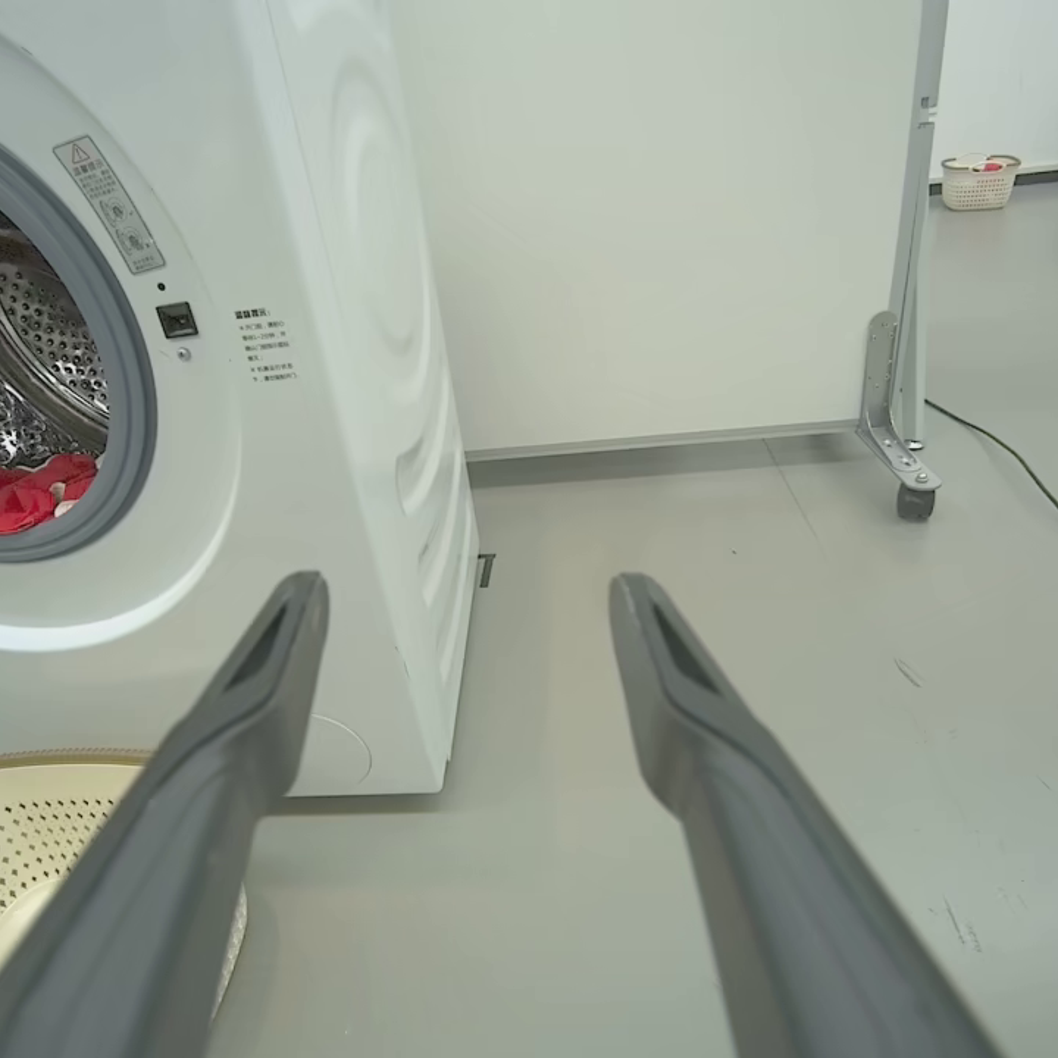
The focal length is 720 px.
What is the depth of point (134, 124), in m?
0.359
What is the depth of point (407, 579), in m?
0.555
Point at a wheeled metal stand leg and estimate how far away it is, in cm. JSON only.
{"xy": [882, 438], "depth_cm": 94.5}
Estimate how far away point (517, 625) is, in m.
0.825
